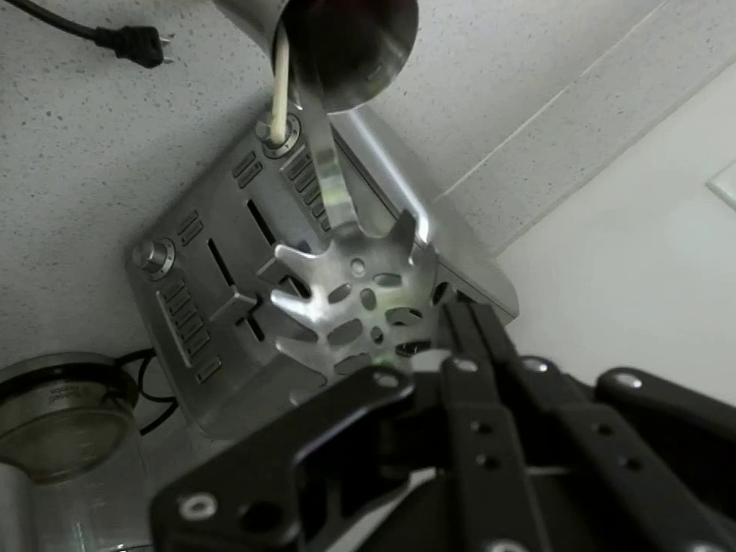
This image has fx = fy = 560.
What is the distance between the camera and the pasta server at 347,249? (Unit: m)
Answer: about 0.191m
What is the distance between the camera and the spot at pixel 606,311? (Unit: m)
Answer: about 0.578m
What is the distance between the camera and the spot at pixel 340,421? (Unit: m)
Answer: about 0.104m
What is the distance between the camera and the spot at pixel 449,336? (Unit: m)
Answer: about 0.148m
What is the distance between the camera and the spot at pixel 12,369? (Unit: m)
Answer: about 0.531m
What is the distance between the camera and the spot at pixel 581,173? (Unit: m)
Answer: about 0.619m
